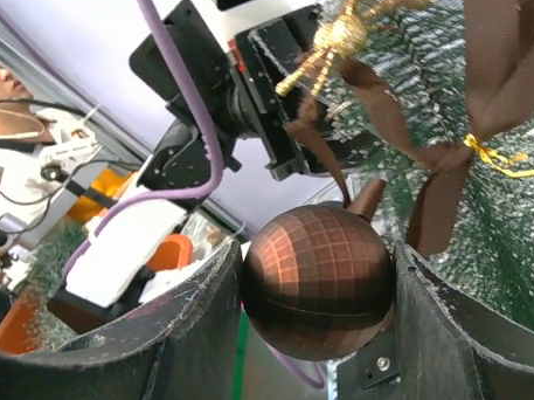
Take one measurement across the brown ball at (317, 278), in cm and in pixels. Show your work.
Physical size ~ 4.4 cm
Edges: (317, 206), (317, 360)
Apparent size = 360 - 206 = 154 px
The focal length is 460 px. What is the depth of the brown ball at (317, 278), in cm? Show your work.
Distance = focal length * physical size / apparent size = 460 * 4.4 / 154 = 13.1 cm
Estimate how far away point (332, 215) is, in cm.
13.7
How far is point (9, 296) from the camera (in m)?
2.304
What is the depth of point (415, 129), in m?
0.207
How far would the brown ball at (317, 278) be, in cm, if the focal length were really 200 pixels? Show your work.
Distance = focal length * physical size / apparent size = 200 * 4.4 / 154 = 5.7 cm
